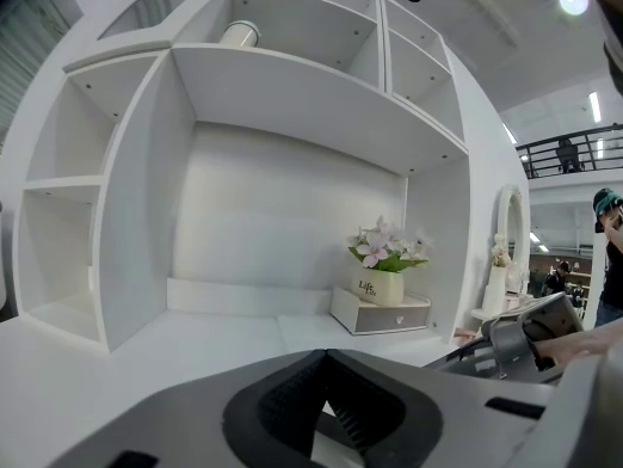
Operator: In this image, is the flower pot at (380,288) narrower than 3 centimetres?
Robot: No
